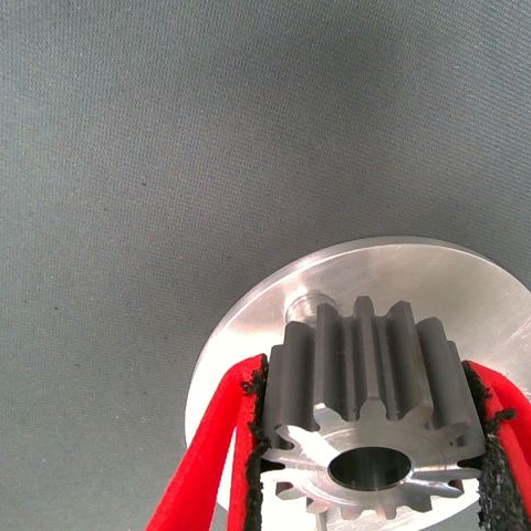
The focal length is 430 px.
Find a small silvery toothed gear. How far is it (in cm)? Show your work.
Location: (373, 428)
Edge pixels: (264, 408), (474, 408)
Span in pixels = 474 - 264 = 210 px
Actual span ≈ 3.8 cm
Depth = focal length · actual span / span in pixels = 430 · 3.8 / 210 = 7.8 cm
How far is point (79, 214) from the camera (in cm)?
11.6
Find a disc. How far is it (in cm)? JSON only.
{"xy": [496, 321], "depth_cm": 14.6}
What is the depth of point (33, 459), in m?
0.146
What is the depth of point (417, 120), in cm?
12.0
